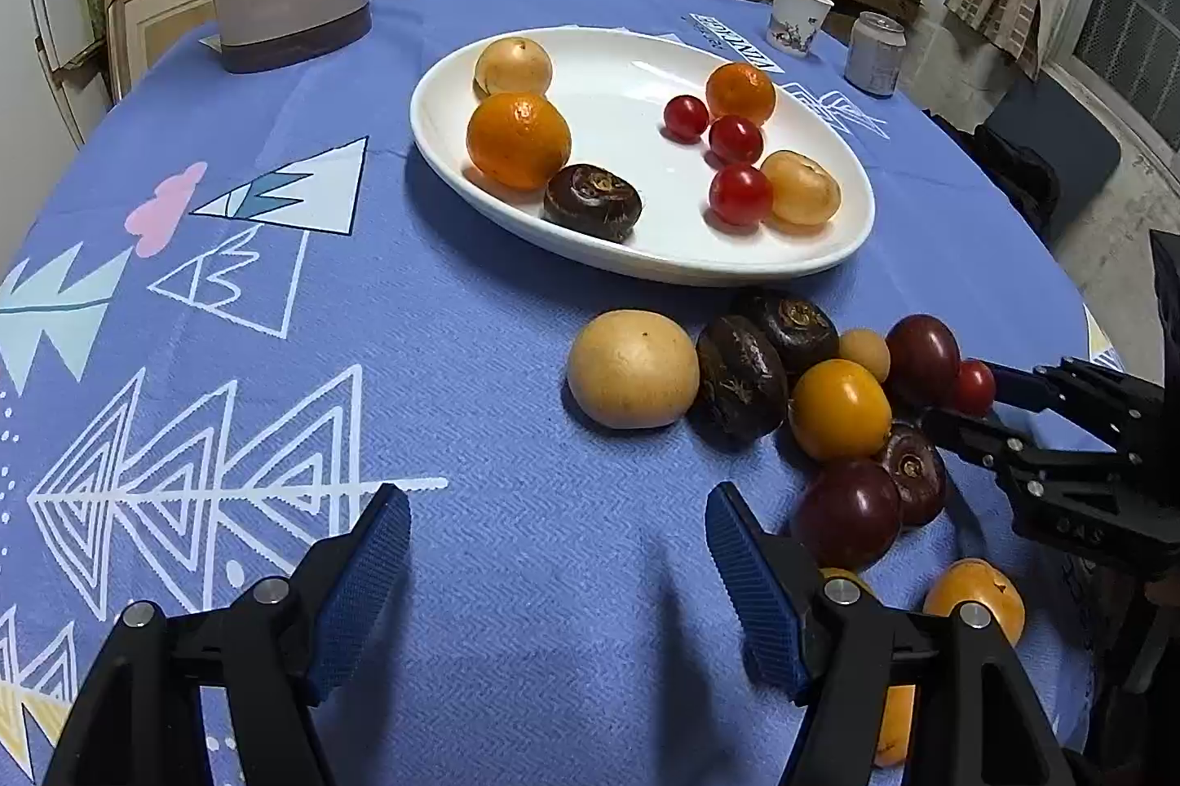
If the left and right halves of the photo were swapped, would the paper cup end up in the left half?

Yes.

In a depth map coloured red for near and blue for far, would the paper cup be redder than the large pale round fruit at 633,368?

No.

